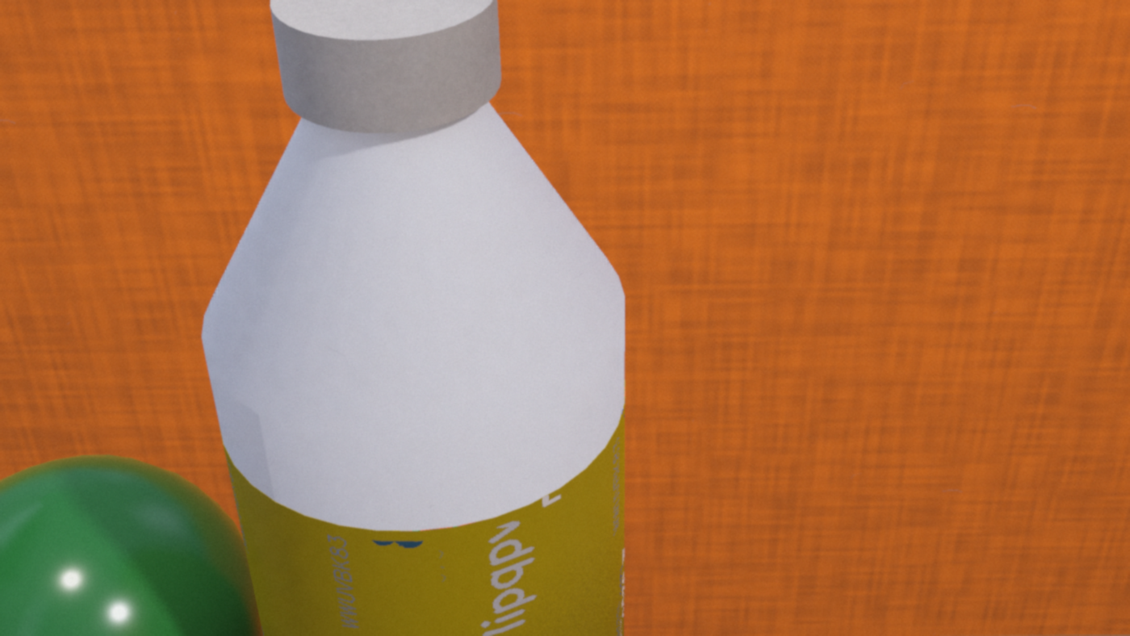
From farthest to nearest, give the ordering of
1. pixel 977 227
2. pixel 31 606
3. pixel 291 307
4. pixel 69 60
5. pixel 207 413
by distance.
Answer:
pixel 207 413 → pixel 977 227 → pixel 69 60 → pixel 31 606 → pixel 291 307

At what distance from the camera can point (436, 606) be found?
208 mm

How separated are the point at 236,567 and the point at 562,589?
0.259 feet

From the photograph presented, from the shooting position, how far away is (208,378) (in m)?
0.624

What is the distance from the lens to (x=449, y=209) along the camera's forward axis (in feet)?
0.618

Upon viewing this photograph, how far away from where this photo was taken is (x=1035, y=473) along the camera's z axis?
65.2cm

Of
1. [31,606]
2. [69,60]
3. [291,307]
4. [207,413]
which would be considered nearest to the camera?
[291,307]

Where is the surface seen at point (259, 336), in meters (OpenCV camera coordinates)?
(-0.043, 0.003, 0.195)

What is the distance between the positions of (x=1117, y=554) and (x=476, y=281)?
1.896 feet

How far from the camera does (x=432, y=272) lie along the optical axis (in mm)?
188

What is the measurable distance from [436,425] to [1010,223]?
1.431 feet

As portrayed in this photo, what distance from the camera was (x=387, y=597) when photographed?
0.207 m

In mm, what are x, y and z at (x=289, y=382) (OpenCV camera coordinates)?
(-38, 9, 192)

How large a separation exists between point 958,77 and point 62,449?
42.8 centimetres

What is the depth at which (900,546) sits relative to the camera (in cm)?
67.9

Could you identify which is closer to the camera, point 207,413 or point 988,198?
point 988,198

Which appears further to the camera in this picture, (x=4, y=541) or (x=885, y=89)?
(x=885, y=89)

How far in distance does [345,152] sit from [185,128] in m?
0.389

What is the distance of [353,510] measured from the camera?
198 mm

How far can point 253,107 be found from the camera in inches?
21.55

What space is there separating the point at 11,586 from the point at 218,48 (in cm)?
32.8

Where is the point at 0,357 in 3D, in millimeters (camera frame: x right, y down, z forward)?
(-249, 18, 619)
